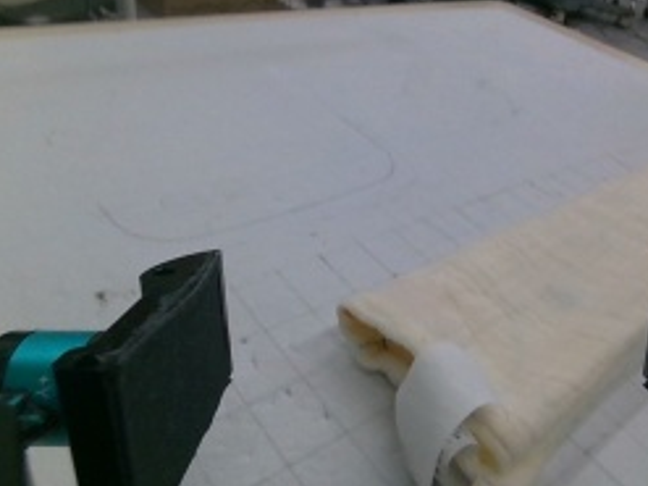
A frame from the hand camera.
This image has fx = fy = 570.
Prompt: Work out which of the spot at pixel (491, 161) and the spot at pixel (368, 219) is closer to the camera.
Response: the spot at pixel (368, 219)

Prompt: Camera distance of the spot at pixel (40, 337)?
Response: 8.5 cm

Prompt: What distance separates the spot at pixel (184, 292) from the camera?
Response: 8.6 cm

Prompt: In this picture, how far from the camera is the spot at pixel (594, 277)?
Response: 21.5 cm

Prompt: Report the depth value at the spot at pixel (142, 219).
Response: 24.4 cm

